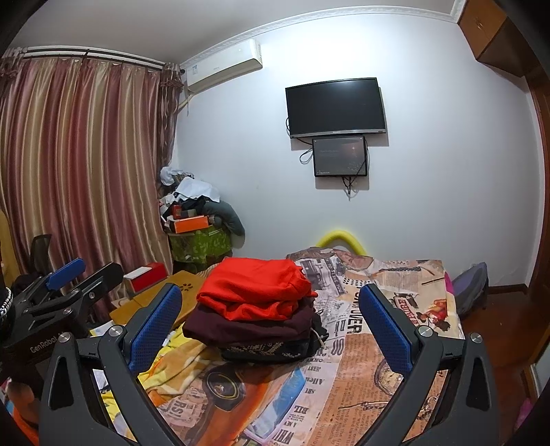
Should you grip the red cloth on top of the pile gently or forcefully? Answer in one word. Gently
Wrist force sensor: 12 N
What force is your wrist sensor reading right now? 12 N
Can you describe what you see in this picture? A bedroom with a pile of folded clothes on a patterned bedspread, striped curtains to the left, and a screen and an air conditioner mounted high on a pale wall.
What's the z-distance of the red garment @ <256, 290> from the camera, in feet? Format: JSON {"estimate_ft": 1.4}
